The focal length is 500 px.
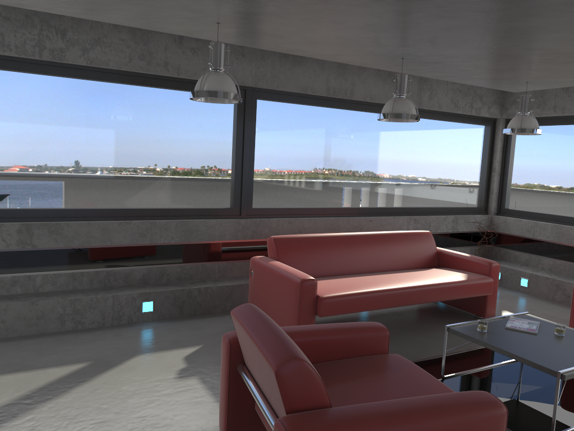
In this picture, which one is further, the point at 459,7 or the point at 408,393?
the point at 459,7

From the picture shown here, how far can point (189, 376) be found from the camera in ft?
12.4

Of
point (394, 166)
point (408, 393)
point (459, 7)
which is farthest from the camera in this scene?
point (394, 166)

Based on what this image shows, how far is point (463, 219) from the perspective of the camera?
294 inches

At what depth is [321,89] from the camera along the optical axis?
5981 mm

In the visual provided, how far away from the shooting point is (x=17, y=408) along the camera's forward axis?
3.19 m

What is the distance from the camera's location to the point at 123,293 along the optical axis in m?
4.82

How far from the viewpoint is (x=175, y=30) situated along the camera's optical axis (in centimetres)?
395

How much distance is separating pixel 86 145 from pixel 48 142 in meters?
0.34

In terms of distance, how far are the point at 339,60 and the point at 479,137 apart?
3759 mm

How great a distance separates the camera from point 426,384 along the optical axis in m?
2.65

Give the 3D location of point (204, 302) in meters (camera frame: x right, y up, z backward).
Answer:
(-0.86, -0.91, -5.23)

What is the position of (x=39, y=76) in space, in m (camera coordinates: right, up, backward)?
(-2.31, 1.30, -4.64)

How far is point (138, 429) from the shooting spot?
3020mm

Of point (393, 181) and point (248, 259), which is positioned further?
point (393, 181)

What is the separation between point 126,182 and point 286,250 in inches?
70.5

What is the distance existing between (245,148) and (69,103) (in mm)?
1873

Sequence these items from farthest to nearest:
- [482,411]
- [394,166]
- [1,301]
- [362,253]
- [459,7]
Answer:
[394,166]
[362,253]
[1,301]
[459,7]
[482,411]

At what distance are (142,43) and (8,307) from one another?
2750 mm

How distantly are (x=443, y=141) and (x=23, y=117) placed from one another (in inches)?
214

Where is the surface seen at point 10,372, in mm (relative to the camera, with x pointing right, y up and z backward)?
(-2049, -1164, -3681)

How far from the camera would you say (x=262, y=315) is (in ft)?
8.14

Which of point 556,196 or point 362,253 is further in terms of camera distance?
point 556,196
